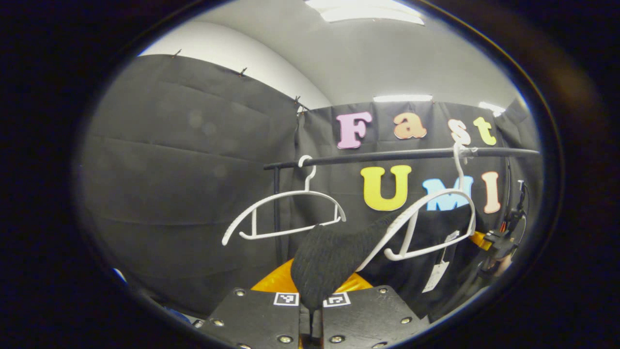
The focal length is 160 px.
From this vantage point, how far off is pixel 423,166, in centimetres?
74.0cm
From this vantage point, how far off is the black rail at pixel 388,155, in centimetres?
25.9cm
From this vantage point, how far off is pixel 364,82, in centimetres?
239.2cm
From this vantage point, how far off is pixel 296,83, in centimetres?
208.0cm
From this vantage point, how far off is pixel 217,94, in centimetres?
73.9cm
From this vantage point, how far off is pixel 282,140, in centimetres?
127.0cm
